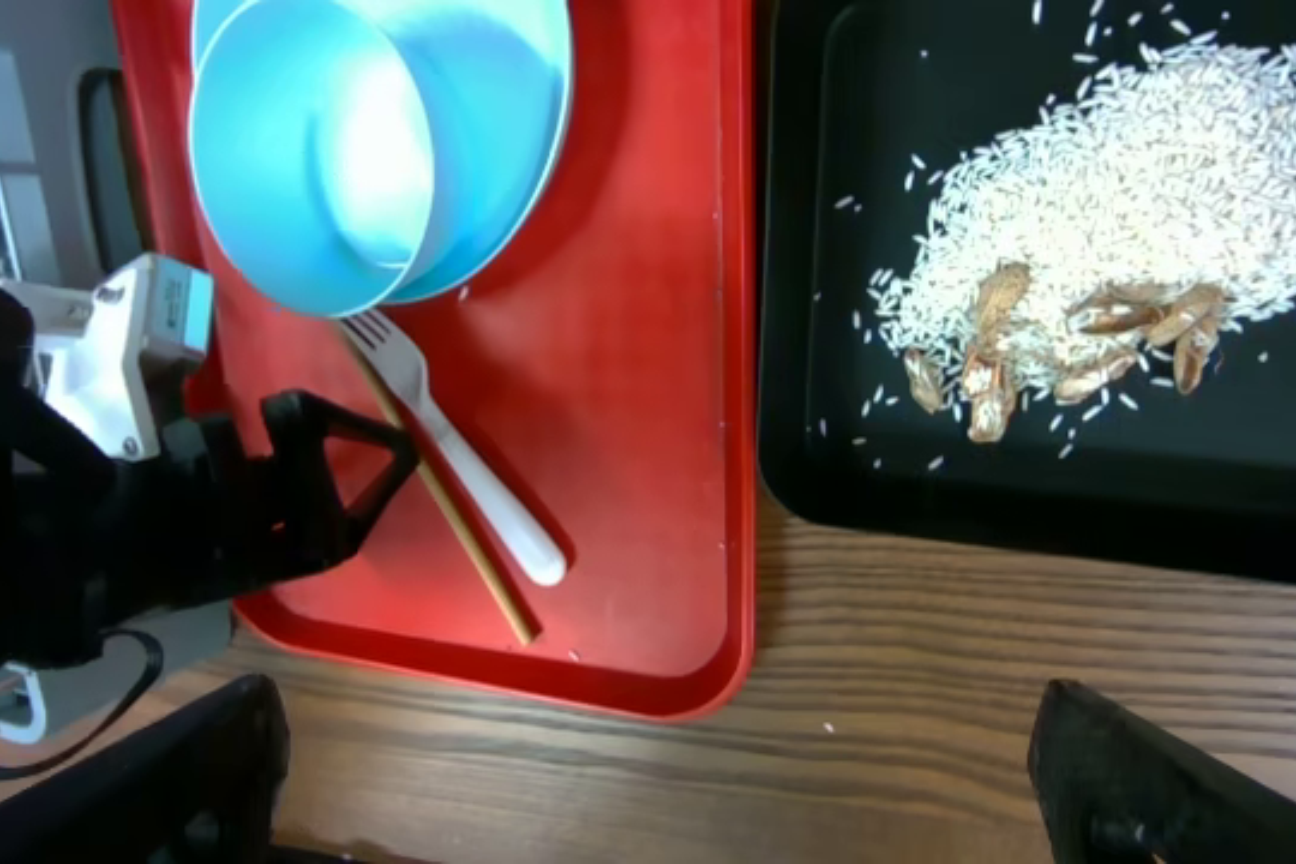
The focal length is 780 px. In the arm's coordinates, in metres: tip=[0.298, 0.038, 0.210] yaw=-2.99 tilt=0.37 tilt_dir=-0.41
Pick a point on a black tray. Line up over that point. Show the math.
Black tray: pixel (1258, 478)
Going straight down, the gripper lands at: (842, 397)
Offset right in the image ≈ 0.137 m
Offset up in the image ≈ -0.018 m
Image right, in the arm's axes = (cos(yaw), sin(yaw)) = (cos(-2.99), sin(-2.99)) = (-0.989, -0.151)
Image up, in the arm's axes = (-sin(yaw), cos(yaw)) = (0.151, -0.989)
Move = offset right * image right + offset up * image up = 0.137 * (-0.989, -0.151) + (-0.018) * (0.151, -0.989) = (-0.138, -0.003) m
Target = tip + move = (0.298, 0.038) + (-0.138, -0.003) = (0.160, 0.035) m
Length of the move = sqrt((-0.138)^2 + (-0.003)^2) = 0.138 m
Lined up already (within 0.02 m)? 0.138 >= 0.02, so no
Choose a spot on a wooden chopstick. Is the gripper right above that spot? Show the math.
Wooden chopstick: pixel (481, 560)
Going straight down, the gripper lands at: (842, 397)
Offset right in the image ≈ -0.164 m
Offset up in the image ≈ -0.090 m
Image right, in the arm's axes = (cos(yaw), sin(yaw)) = (cos(-2.99), sin(-2.99)) = (-0.989, -0.151)
Image up, in the arm's axes = (-sin(yaw), cos(yaw)) = (0.151, -0.989)
Move = offset right * image right + offset up * image up = -0.164 * (-0.989, -0.151) + (-0.090) * (0.151, -0.989) = (0.149, 0.114) m
Target = tip + move = (0.298, 0.038) + (0.149, 0.114) = (0.447, 0.152) m
Length of the move = sqrt(0.149^2 + 0.114^2) = 0.188 m
Lined up (within 0.02 m)? 0.188 >= 0.02, so no
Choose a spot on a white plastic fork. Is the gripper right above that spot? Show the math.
White plastic fork: pixel (385, 344)
Going straight down, the gripper lands at: (842, 397)
Offset right in the image ≈ -0.206 m
Offset up in the image ≈ 0.011 m
Image right, in the arm's axes = (cos(yaw), sin(yaw)) = (cos(-2.99), sin(-2.99)) = (-0.989, -0.151)
Image up, in the arm's axes = (-sin(yaw), cos(yaw)) = (0.151, -0.989)
Move = offset right * image right + offset up * image up = -0.206 * (-0.989, -0.151) + 0.011 * (0.151, -0.989) = (0.205, 0.020) m
Target = tip + move = (0.298, 0.038) + (0.205, 0.020) = (0.503, 0.058) m
Length of the move = sqrt(0.205^2 + 0.020^2) = 0.206 m
Lined up (within 0.02 m)? 0.206 >= 0.02, so no
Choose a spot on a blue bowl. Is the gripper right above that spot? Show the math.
Blue bowl: pixel (310, 121)
Going straight down, the gripper lands at: (842, 397)
Offset right in the image ≈ -0.236 m
Offset up in the image ≈ 0.109 m
Image right, in the arm's axes = (cos(yaw), sin(yaw)) = (cos(-2.99), sin(-2.99)) = (-0.989, -0.151)
Image up, in the arm's axes = (-sin(yaw), cos(yaw)) = (0.151, -0.989)
Move = offset right * image right + offset up * image up = -0.236 * (-0.989, -0.151) + 0.109 * (0.151, -0.989) = (0.250, -0.072) m
Target = tip + move = (0.298, 0.038) + (0.250, -0.072) = (0.548, -0.034) m
Length of the move = sqrt(0.250^2 + (-0.072)^2) = 0.260 m
Lined up (within 0.02 m)? 0.260 >= 0.02, so no
